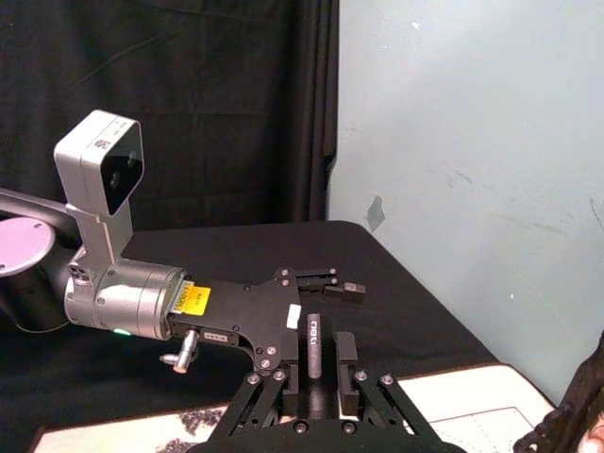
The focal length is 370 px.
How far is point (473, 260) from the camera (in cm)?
48.0
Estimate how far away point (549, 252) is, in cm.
37.5
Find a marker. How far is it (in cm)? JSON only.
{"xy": [311, 352], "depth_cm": 14.3}
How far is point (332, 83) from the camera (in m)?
0.85
